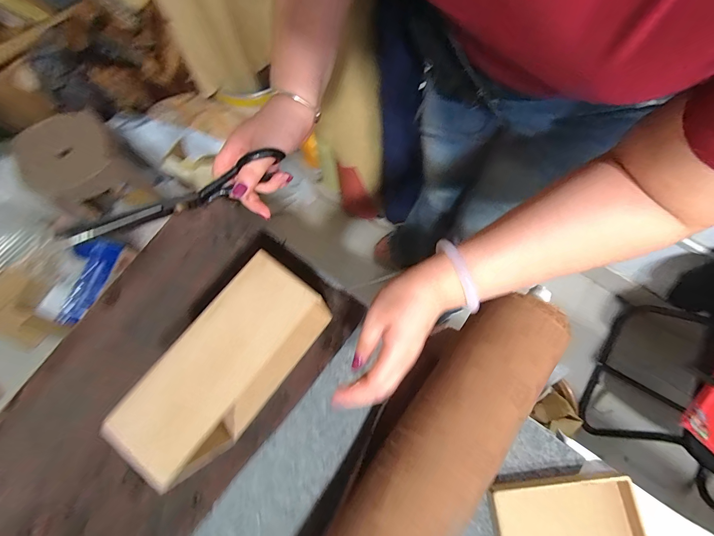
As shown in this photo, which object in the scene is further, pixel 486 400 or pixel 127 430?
pixel 486 400

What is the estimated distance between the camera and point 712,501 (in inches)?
41.09

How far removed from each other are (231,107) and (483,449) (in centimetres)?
119.2

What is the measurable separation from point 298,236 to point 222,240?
764mm

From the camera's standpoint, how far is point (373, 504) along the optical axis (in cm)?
37.6

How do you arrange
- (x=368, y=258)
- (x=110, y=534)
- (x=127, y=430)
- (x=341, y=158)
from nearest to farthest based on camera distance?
(x=127, y=430), (x=110, y=534), (x=341, y=158), (x=368, y=258)

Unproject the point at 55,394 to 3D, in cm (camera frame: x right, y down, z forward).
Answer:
(-41.6, 17.3, 45.3)

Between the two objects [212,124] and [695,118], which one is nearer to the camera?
[695,118]

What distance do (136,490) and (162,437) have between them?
23.8 centimetres

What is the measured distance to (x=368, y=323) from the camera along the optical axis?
34.5 cm

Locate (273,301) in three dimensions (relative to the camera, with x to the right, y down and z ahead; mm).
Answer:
(-88, 36, 349)

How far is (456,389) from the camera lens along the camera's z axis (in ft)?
1.333

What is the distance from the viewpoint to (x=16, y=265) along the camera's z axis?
113.6 cm

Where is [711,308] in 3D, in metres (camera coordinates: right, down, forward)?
(0.970, 0.112, 0.899)

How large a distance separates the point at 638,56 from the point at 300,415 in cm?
51.2

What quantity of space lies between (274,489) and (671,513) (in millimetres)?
559

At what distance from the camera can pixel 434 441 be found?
385mm

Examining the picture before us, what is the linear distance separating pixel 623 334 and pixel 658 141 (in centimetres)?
123.5

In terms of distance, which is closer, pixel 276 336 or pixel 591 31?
pixel 591 31

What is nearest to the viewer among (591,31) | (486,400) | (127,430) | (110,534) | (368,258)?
(591,31)

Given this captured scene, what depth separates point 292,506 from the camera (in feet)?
1.479

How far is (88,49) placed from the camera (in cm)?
97.4

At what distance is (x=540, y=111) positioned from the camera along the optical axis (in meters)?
0.423
